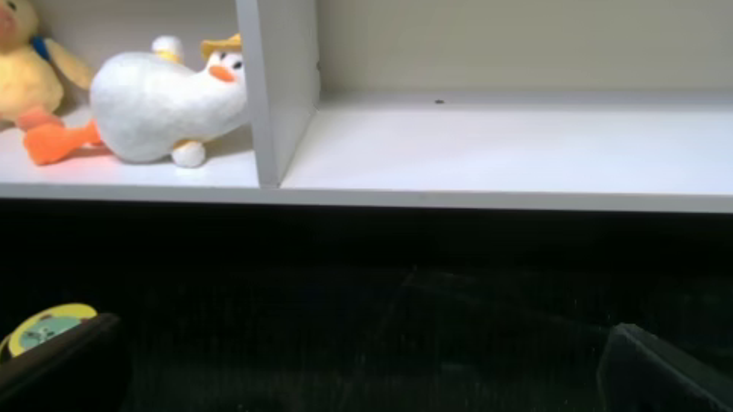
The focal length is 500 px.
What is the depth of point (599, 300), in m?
0.346
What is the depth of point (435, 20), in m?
0.449
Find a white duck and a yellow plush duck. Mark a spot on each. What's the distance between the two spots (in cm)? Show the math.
White duck: pixel (166, 108), depth ≈ 33.4 cm
Yellow plush duck: pixel (14, 58), depth ≈ 40.3 cm
Offset in the image plane ≈ 16.0 cm
Depth offset = 40.3 - 33.4 = 6.9 cm
Distance = √(offset in the image plane² + depth offset²) = √(16.0² + 6.9²) = 17.4 cm
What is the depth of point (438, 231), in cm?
42.6
